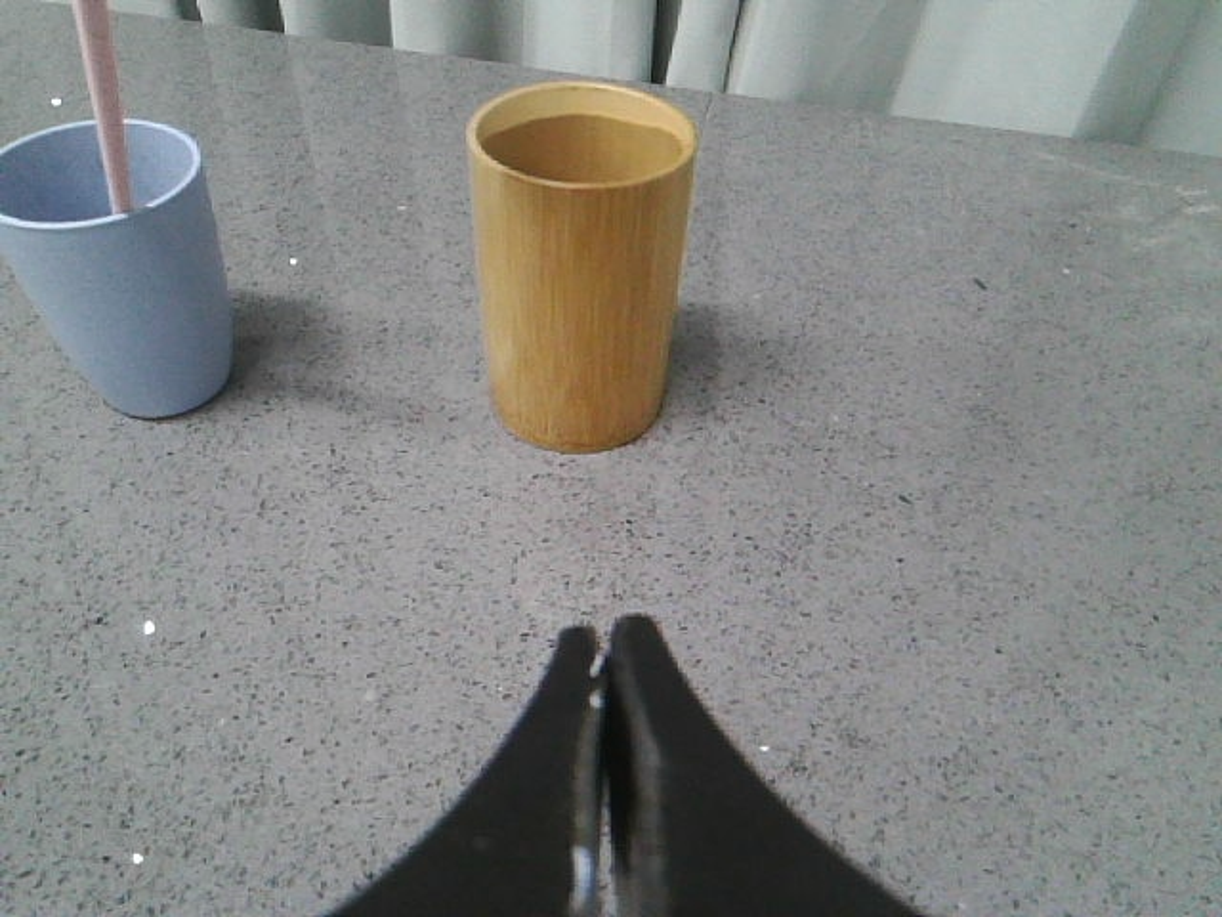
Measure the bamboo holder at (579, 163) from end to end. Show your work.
Actual span ≈ 14.5 cm
Opposite edges: (582, 83), (582, 451)
Apparent span = 451 − 83 = 368 px
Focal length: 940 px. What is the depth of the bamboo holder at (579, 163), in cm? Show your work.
Depth = focal length × actual span / apparent span = 940 × 14.5 / 368 = 37.0 cm
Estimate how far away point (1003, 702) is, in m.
0.33
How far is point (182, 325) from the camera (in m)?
0.37
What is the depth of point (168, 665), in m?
0.32
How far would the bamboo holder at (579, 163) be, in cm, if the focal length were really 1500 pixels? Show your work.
Depth = focal length × actual span / apparent span = 1500 × 14.5 / 368 = 59.1 cm
